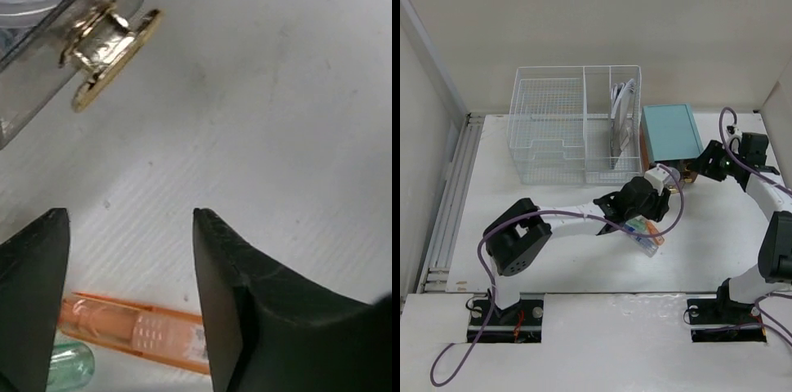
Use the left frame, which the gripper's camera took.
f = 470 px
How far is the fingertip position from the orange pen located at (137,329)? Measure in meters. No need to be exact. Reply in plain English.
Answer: Distance from the claw tips to the orange pen located at (137,329) is estimated at 0.10 meters.
